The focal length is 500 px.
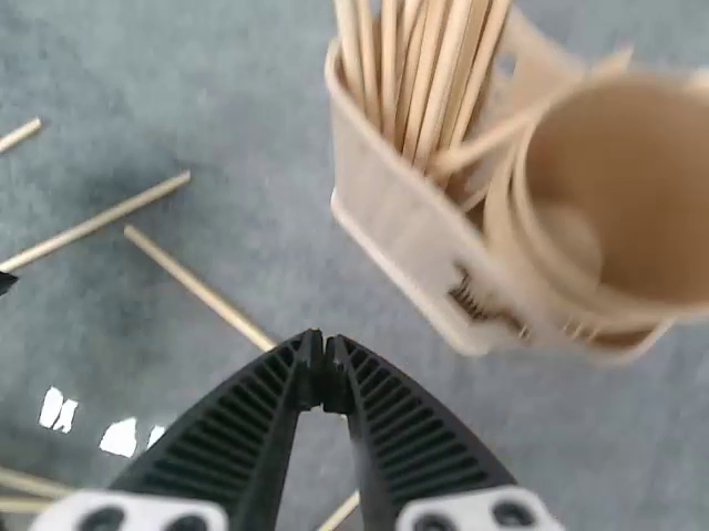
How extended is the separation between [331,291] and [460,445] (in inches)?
8.98

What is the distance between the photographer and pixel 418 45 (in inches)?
7.29

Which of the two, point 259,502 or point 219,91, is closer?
point 259,502

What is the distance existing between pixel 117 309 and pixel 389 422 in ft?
0.841

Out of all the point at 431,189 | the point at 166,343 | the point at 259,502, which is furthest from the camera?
the point at 166,343

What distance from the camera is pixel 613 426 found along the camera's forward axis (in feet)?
1.027

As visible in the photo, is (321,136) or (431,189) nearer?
(431,189)

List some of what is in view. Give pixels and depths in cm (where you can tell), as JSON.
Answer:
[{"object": "cup", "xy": [620, 188]}, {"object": "basket", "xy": [410, 237], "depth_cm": 23.5}]

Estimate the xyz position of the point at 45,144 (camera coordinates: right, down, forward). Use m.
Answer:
(-0.206, -0.078, 0.322)

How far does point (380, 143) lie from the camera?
0.176 metres

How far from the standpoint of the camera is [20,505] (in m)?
0.280

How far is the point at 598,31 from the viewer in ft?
1.216

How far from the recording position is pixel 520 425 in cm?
30.9

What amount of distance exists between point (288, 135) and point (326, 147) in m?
0.027

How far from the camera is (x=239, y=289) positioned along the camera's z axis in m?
0.312

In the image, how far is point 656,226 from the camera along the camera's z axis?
0.180 m

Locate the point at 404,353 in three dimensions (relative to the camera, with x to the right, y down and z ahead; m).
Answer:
(0.024, 0.055, 0.311)

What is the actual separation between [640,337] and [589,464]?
0.610ft
